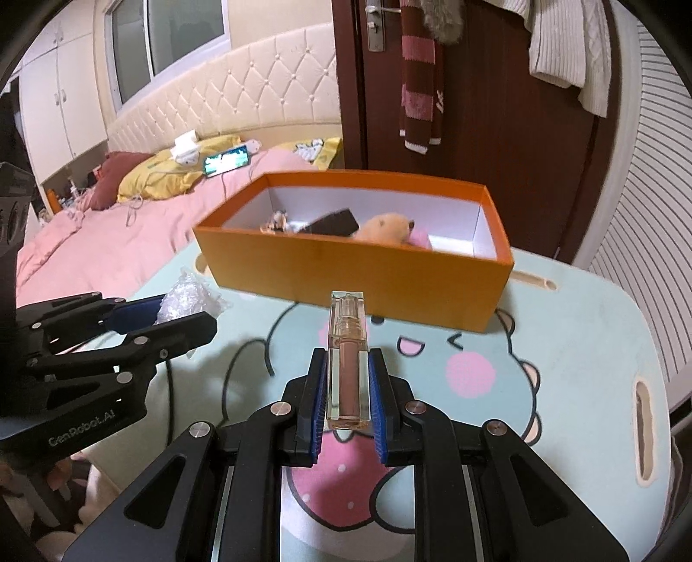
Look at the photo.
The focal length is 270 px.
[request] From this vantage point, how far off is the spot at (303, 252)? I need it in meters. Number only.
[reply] 0.171
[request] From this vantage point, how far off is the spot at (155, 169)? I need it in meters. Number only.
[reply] 0.671
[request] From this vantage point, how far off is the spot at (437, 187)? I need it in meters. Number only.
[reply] 0.231
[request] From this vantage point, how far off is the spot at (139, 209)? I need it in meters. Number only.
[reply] 0.697
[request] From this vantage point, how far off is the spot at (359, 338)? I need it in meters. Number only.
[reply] 0.125
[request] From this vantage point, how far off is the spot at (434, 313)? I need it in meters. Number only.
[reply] 0.177
